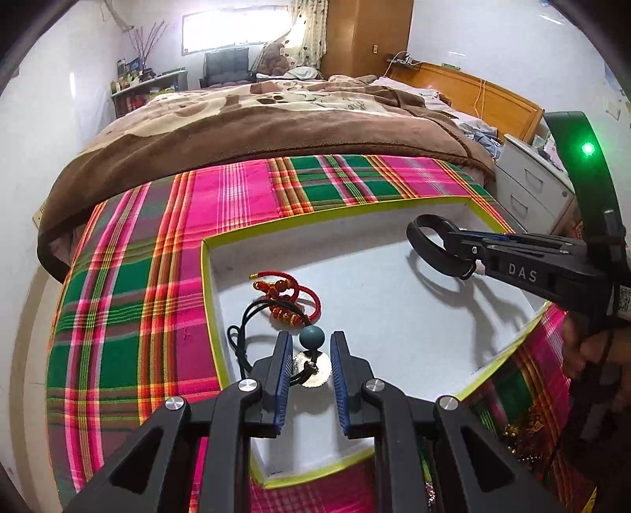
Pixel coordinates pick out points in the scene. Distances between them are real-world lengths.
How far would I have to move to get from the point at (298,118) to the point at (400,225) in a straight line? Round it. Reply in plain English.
Somewhere around 24 inches.
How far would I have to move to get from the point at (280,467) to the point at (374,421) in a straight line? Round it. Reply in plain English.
Somewhere around 3 inches.
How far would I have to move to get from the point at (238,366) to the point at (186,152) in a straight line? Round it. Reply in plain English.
Somewhere around 23 inches.
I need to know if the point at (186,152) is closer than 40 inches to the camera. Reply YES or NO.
YES
